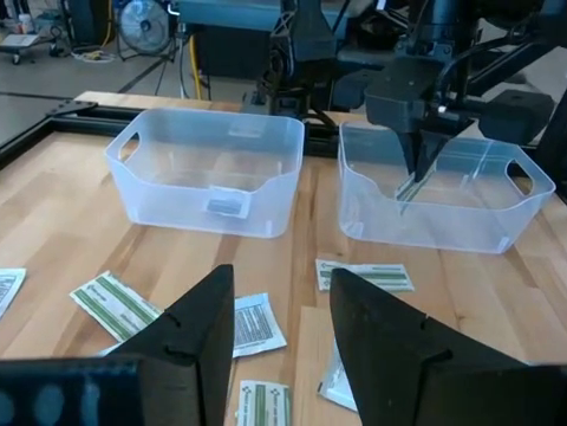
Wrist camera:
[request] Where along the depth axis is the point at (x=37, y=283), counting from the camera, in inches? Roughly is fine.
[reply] 13 inches
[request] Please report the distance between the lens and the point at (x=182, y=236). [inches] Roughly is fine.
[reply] 16 inches
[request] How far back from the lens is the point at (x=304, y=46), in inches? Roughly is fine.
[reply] 18 inches
